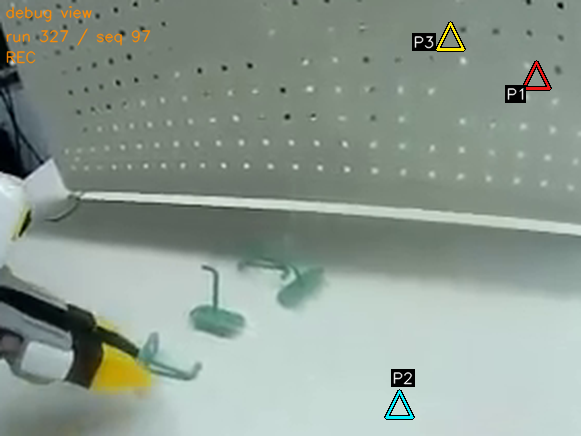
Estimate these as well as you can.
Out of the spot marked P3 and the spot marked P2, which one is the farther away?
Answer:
spot marked P3
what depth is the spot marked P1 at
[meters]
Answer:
0.288
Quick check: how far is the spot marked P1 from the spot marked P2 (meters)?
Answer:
0.260
